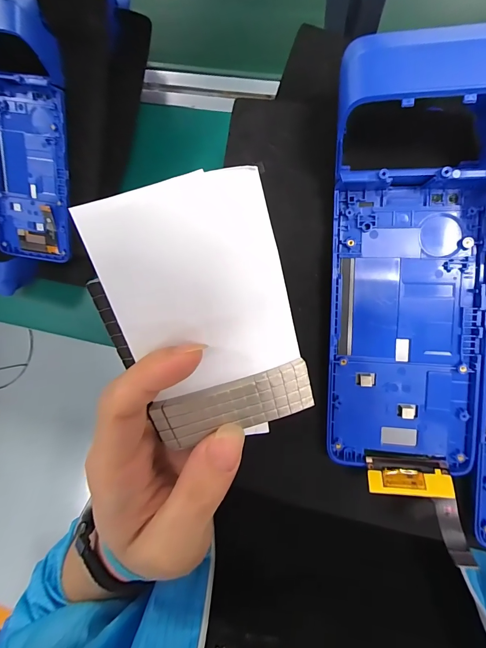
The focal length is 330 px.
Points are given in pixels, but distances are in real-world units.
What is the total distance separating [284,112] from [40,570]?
401 mm

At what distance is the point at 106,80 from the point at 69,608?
1.462ft

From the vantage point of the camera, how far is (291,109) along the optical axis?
188 millimetres

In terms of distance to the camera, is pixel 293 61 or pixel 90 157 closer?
pixel 293 61

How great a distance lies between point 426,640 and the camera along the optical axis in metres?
0.258

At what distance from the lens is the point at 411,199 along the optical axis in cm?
17.6

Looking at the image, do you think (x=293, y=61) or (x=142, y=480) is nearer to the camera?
(x=142, y=480)

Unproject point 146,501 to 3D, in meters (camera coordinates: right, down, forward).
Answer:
(-0.043, 0.080, 0.160)

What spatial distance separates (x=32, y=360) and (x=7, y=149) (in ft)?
4.325

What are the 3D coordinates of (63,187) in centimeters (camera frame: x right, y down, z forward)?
(-17.9, -13.9, 32.9)

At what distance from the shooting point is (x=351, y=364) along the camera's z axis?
0.194 m

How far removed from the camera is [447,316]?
7.09 inches

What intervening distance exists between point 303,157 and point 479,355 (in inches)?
5.96

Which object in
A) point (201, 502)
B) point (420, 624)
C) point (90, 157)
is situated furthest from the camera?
point (90, 157)

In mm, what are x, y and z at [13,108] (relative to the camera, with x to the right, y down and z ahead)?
(-215, -205, 304)

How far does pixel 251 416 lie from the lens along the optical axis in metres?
0.159

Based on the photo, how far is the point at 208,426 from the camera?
15.8cm

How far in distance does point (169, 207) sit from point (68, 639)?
0.290 meters

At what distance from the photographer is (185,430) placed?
0.158 metres

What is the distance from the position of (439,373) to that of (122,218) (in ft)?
0.603

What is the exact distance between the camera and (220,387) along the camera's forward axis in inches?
6.01

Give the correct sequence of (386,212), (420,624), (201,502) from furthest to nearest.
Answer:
(420,624) > (386,212) > (201,502)
